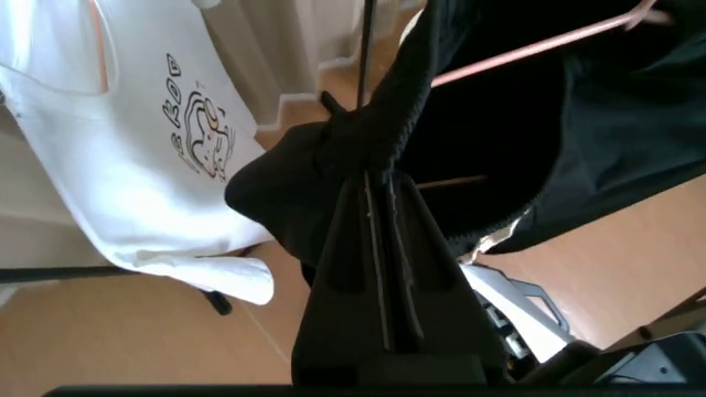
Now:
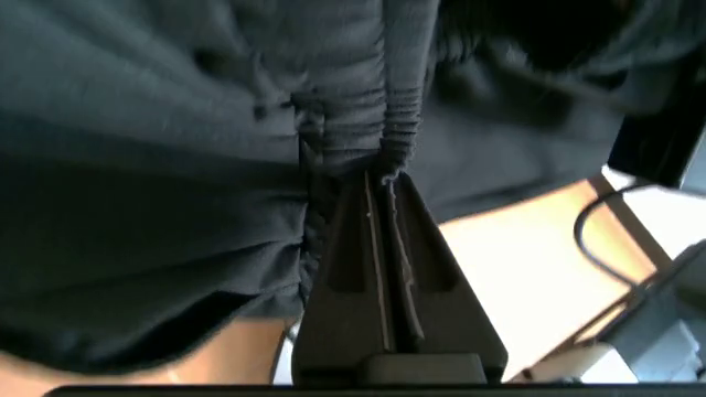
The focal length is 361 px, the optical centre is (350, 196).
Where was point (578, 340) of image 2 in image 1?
[703, 299]
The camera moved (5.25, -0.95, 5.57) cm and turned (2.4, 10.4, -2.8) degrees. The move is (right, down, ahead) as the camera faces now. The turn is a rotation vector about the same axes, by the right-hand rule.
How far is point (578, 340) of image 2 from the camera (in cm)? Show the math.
Match in image 1: (703, 299)
Lens distortion: small
With the camera's turn undone = (703, 299) rotated by (-2.4, -10.4, 2.8) degrees = (592, 314)
Parallax in y = 314 - 340 = -26 px
Pixels from centre = 314 - 196 = 118 px
Depth = (focal length × move down - pixels from centre × move ahead) / parallax = (361 × (-0.95) - 118 × 5.57) / (-26) = (-342.95 - 657.26) / (-26) = -1000.21 / (-26) = 38.5 cm
